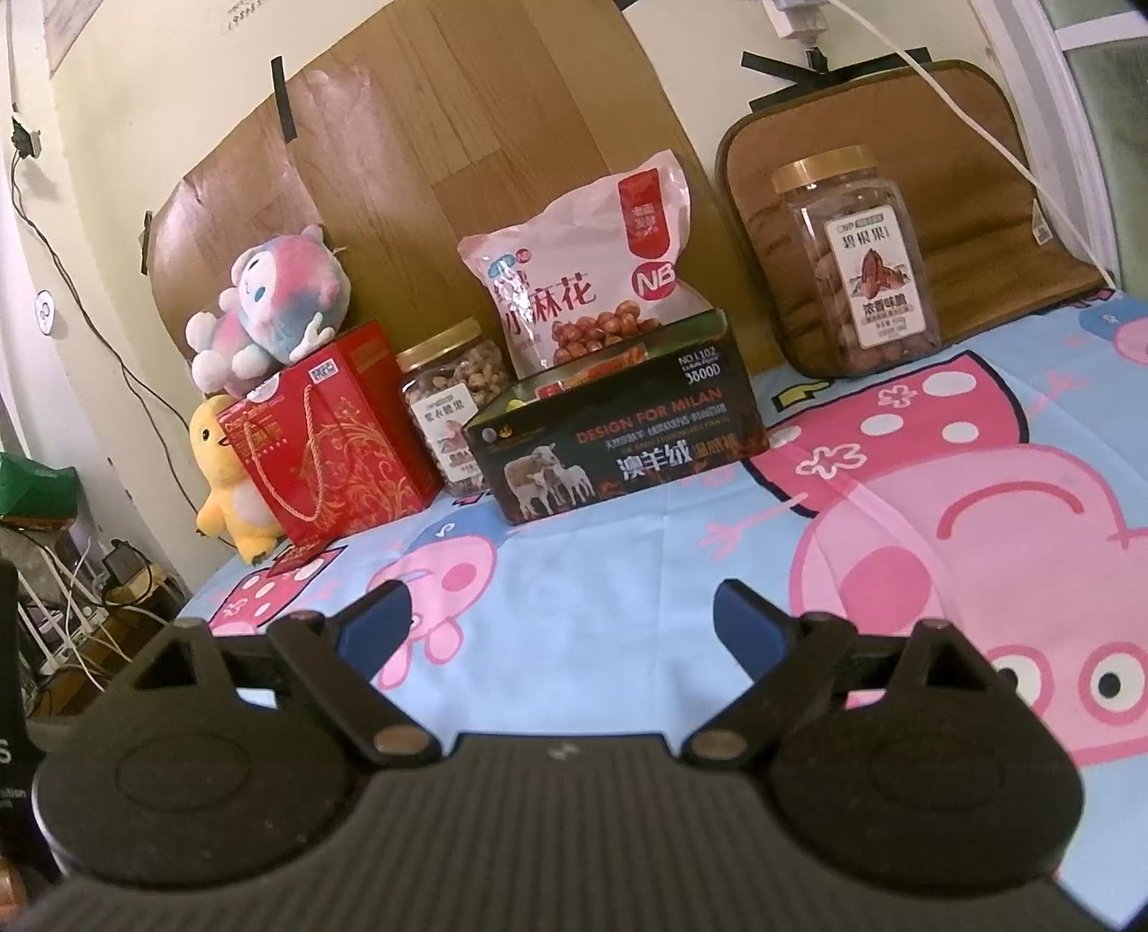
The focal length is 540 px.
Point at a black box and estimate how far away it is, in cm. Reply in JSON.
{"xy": [659, 406], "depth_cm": 33.2}
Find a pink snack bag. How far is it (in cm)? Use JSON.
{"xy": [575, 279], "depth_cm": 46.0}
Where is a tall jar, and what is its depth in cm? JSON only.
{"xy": [851, 218], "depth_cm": 30.6}
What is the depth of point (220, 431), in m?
0.547
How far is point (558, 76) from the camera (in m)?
0.428
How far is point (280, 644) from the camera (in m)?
0.073
